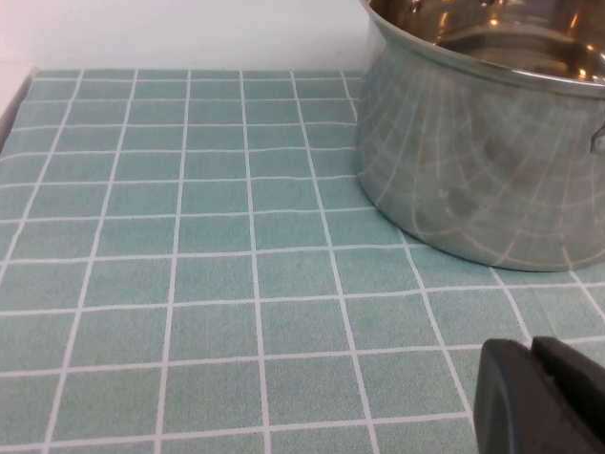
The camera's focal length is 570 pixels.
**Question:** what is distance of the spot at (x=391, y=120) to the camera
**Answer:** Approximately 34.3 centimeters.

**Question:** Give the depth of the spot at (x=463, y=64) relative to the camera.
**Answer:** The spot at (x=463, y=64) sits about 28.5 centimeters away.

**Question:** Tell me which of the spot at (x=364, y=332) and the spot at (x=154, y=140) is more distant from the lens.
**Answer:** It's the spot at (x=154, y=140).

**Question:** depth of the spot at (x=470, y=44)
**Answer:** Maybe 47.2 centimeters.

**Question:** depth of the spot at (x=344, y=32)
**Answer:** The camera is 55.2 centimeters from the spot at (x=344, y=32).

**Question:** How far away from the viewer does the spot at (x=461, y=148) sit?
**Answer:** The spot at (x=461, y=148) sits about 31.5 centimeters away.

